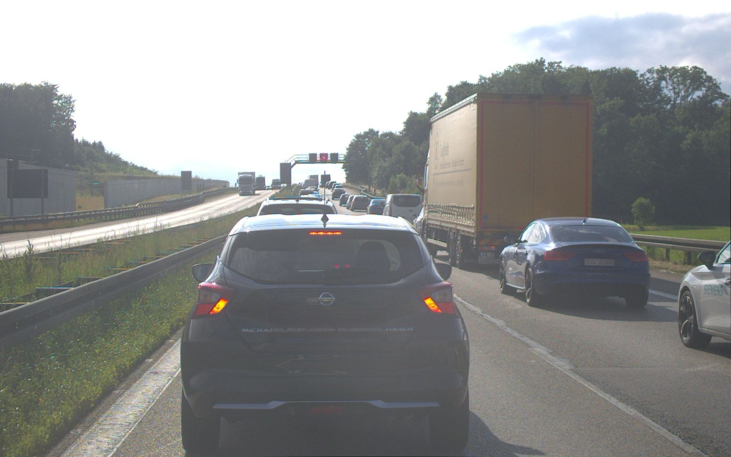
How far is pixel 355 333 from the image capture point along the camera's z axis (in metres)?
7.45

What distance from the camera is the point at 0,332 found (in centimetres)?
913

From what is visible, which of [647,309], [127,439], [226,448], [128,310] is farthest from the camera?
[647,309]

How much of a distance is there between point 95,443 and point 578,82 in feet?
71.0

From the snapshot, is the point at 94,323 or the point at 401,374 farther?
the point at 94,323

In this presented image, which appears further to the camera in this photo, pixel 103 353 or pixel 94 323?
pixel 94 323

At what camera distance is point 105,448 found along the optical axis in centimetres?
825

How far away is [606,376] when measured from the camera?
11.9 metres

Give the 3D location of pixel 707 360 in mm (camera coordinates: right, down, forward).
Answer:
(3516, 1383, 13324)

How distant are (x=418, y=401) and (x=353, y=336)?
0.53m

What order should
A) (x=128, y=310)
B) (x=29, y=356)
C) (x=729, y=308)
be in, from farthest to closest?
(x=128, y=310)
(x=729, y=308)
(x=29, y=356)

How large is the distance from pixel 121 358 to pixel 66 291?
1.11 meters

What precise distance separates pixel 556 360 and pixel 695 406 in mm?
3109

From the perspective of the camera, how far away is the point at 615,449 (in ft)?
26.9

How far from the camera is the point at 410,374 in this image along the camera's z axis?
7.50 metres

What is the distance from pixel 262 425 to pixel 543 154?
832 inches

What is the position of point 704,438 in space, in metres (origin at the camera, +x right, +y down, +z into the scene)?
(2.25, 1.40, 8.60)

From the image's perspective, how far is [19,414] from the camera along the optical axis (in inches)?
322

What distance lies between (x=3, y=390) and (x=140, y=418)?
1432 mm

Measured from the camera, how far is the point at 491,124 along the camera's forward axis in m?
28.0

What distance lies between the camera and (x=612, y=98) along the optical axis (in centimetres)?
2830

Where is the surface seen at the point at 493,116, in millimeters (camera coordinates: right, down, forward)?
(2851, -2315, 28379)

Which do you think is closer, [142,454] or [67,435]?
[142,454]
